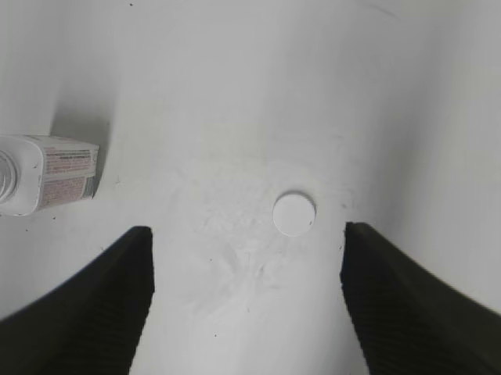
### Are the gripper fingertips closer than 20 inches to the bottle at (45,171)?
yes

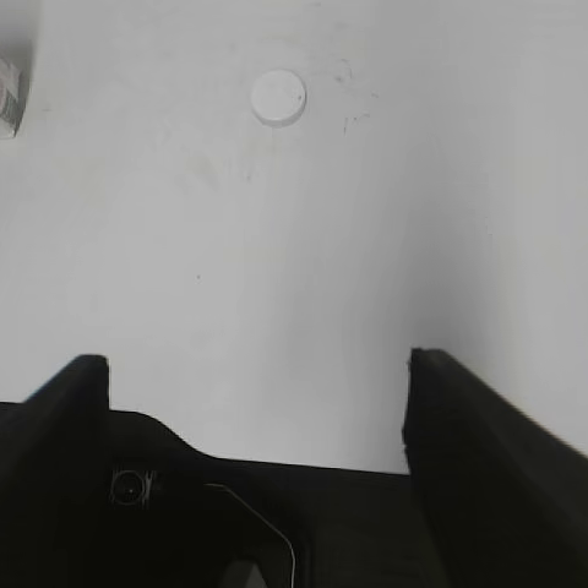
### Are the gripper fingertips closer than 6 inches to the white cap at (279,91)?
no

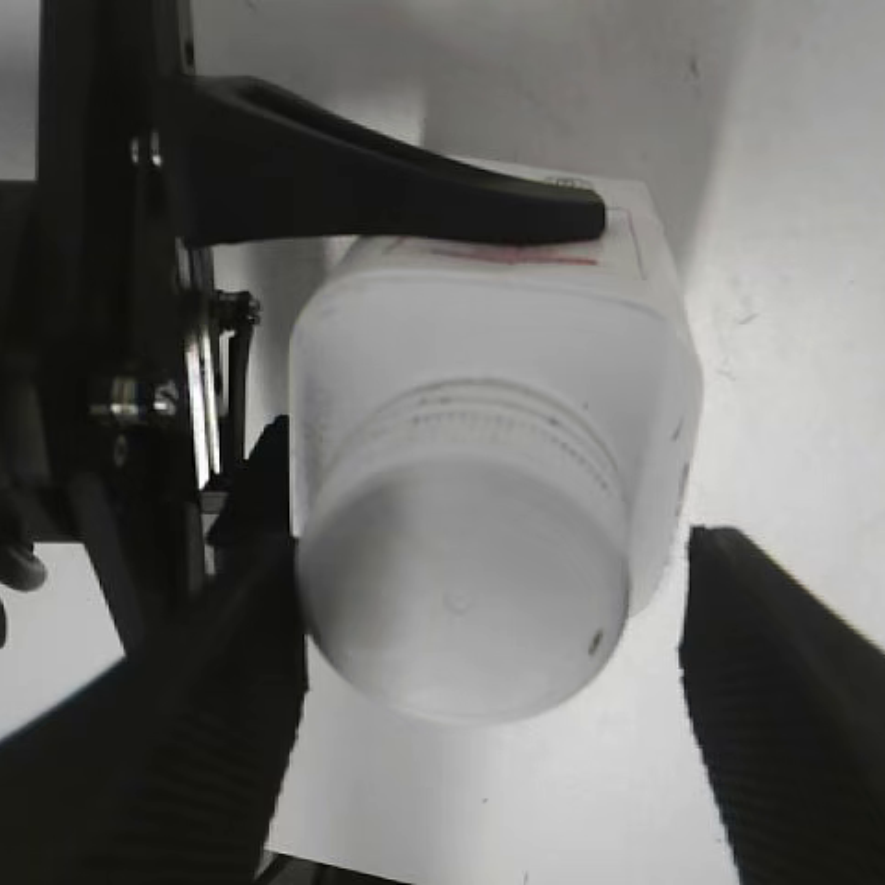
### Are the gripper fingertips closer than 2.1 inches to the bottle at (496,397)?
yes

